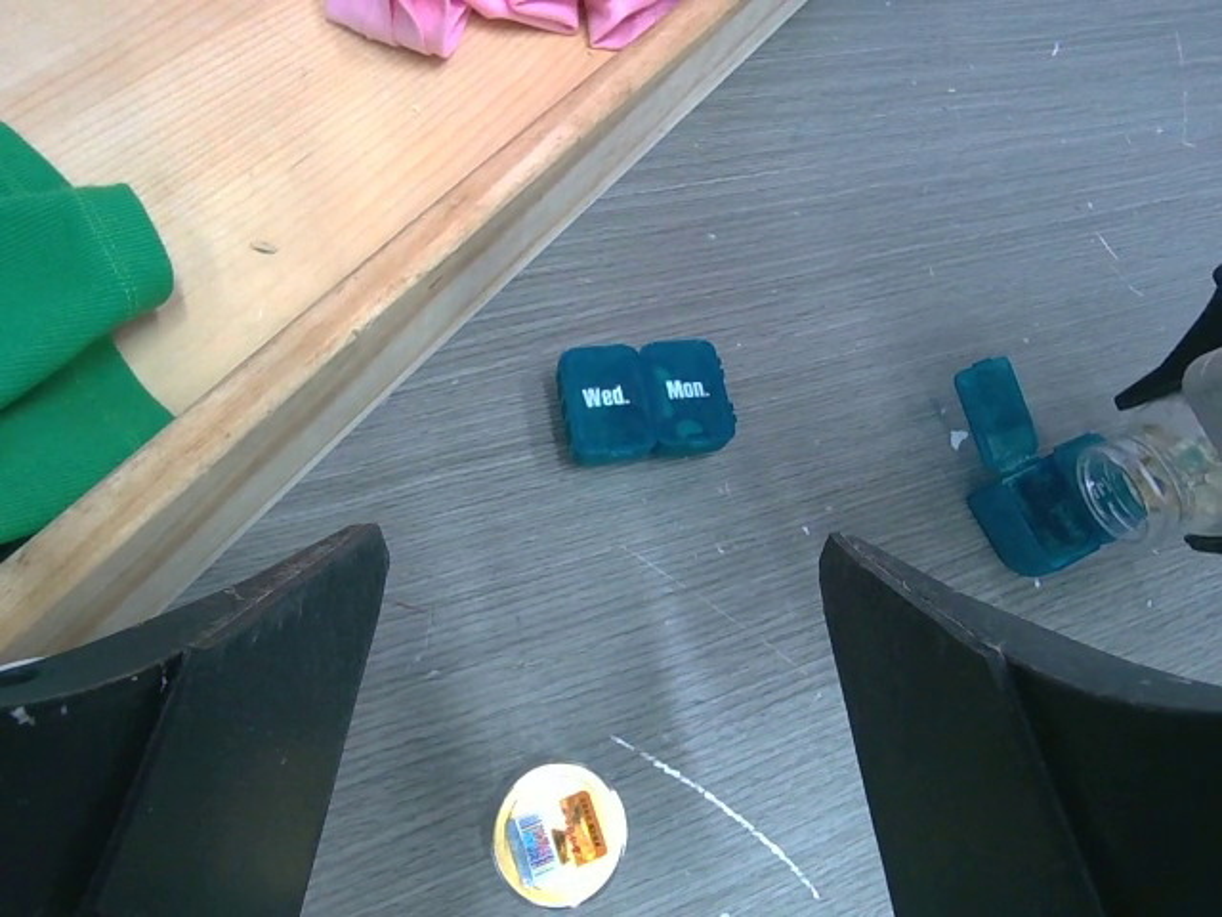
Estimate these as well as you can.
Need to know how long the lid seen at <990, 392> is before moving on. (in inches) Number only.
1.6
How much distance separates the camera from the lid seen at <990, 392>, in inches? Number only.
10.9
